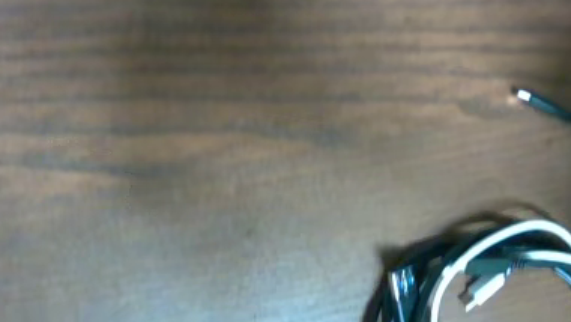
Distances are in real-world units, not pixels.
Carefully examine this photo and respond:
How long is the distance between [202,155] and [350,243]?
3.24 inches

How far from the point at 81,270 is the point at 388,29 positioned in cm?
18.5

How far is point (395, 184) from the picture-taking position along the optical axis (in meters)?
0.241

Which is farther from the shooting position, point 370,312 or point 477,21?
point 477,21

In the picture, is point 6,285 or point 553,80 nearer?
point 6,285

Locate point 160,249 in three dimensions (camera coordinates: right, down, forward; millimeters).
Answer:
(-57, 40, 227)

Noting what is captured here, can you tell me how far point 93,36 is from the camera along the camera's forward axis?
0.234 meters

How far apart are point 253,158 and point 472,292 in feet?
0.427

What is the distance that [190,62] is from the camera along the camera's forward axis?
0.237 metres

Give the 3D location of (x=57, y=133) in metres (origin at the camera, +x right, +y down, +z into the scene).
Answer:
(-0.101, -0.012, 0.228)

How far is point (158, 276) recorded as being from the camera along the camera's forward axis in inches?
8.87

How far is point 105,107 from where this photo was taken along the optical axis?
0.757ft

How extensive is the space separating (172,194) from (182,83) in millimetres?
52

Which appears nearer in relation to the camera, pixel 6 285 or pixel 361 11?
pixel 6 285

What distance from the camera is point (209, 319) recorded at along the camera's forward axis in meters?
0.225

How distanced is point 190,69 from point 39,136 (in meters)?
0.072

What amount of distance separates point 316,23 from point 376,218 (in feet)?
0.331

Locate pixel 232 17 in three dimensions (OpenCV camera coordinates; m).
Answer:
(-0.025, -0.068, 0.241)

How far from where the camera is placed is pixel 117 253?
22.4cm

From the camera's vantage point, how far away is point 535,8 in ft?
0.850

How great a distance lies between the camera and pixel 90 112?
230 millimetres
